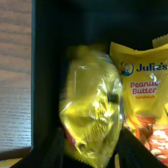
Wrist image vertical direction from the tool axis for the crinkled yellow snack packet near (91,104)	up
